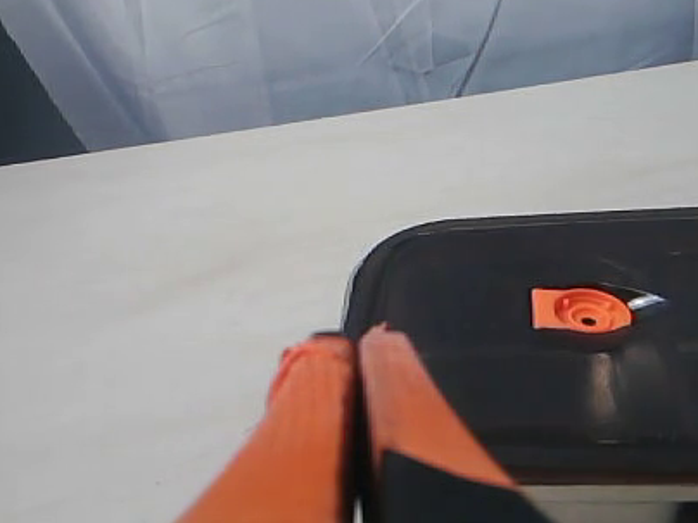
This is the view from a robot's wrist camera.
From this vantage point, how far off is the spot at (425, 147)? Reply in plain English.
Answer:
Relative to the camera, the spot at (425, 147) sits at a depth of 63.4 cm.
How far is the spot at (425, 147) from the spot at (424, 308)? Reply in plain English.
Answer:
The 3D distance between the spot at (425, 147) and the spot at (424, 308) comes to 25.1 cm.
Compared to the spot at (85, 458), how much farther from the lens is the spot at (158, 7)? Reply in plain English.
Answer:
In this image, the spot at (158, 7) is behind the spot at (85, 458) by roughly 31.4 cm.
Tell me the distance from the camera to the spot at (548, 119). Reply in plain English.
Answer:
Seen from the camera, the spot at (548, 119) lies at a depth of 65.1 cm.
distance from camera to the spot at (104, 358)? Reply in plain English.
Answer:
The range from the camera to the spot at (104, 358) is 46.5 cm.
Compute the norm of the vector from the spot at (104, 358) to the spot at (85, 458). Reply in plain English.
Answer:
Taking depth into account, the spot at (104, 358) and the spot at (85, 458) are 7.1 cm apart.
